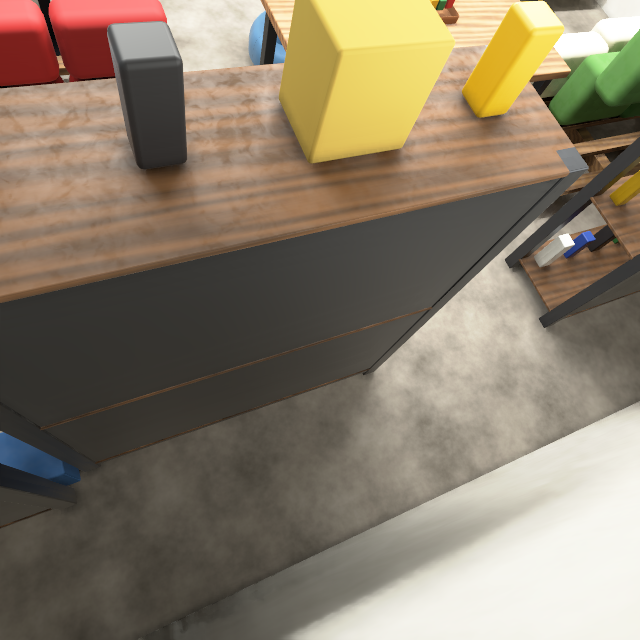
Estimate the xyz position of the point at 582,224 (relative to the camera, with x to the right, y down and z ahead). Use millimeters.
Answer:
(1841, -670, 3342)

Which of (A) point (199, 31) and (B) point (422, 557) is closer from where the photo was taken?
(B) point (422, 557)

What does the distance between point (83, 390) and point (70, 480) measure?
880 millimetres

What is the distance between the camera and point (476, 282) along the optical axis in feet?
9.631

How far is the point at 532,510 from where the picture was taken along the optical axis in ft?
4.172

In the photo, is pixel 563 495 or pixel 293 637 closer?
pixel 293 637

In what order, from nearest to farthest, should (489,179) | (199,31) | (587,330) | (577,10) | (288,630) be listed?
(489,179), (288,630), (587,330), (199,31), (577,10)

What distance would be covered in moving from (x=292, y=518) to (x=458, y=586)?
1.369 meters

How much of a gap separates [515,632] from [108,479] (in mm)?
1876

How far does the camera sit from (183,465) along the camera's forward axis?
7.082 feet

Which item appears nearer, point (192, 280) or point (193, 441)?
point (192, 280)

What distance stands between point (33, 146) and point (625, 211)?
8.465ft

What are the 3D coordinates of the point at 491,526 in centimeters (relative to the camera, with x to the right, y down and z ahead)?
(46.3, 55.7, 128.5)

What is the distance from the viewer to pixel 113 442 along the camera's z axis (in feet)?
5.881

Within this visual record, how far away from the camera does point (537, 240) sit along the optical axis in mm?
2770

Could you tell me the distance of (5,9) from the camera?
190.8 cm

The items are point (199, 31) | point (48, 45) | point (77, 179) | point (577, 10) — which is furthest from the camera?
point (577, 10)

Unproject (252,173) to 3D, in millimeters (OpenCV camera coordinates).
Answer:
(-128, -277, 900)

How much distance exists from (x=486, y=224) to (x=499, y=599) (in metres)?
0.833

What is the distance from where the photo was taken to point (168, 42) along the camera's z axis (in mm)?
686

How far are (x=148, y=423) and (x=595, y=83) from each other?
10.234ft

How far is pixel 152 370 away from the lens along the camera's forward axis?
124.9cm

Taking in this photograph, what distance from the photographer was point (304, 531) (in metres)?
2.158
